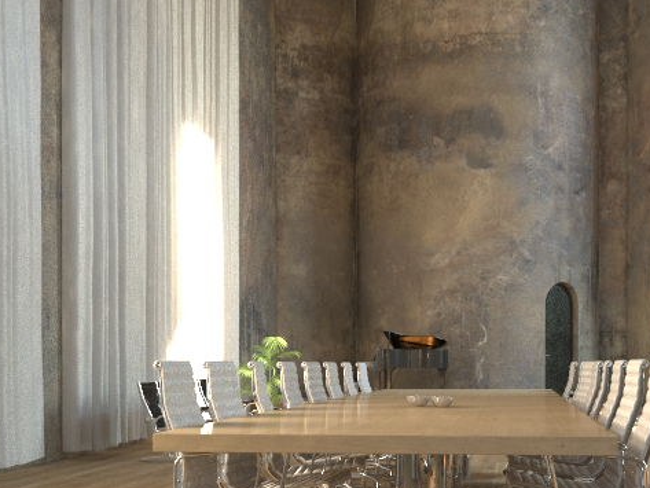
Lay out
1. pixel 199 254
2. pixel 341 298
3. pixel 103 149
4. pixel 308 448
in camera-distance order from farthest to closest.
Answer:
1. pixel 341 298
2. pixel 199 254
3. pixel 103 149
4. pixel 308 448

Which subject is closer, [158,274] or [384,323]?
[158,274]

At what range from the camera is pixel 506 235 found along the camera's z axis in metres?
23.7

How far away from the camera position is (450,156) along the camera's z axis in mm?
23943

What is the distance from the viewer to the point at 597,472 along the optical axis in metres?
6.13

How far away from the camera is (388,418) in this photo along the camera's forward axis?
5327 mm

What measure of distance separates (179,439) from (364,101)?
21.7m

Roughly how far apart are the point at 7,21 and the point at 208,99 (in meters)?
7.43

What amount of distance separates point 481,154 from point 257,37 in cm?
482

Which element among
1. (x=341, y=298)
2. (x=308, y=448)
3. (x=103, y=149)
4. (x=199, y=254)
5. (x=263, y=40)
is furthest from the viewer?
(x=341, y=298)

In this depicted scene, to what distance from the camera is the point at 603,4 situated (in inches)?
1012

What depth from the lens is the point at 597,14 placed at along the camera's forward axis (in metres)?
25.5

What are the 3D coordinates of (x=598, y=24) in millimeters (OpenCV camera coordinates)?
(5603, -4452, 25564)

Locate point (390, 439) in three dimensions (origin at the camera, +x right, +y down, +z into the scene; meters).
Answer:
(0.23, 0.67, 4.08)

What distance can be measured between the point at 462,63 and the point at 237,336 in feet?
24.8

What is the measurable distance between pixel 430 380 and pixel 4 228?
13902 millimetres

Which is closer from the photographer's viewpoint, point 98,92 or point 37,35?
point 37,35

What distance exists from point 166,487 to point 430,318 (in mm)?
14465

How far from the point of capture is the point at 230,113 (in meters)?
20.1

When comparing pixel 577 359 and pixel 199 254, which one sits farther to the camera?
pixel 577 359

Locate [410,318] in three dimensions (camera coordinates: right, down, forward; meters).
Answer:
(1.69, 1.48, 24.02)

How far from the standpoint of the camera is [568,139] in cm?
2435

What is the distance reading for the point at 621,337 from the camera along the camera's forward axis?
25.0 metres
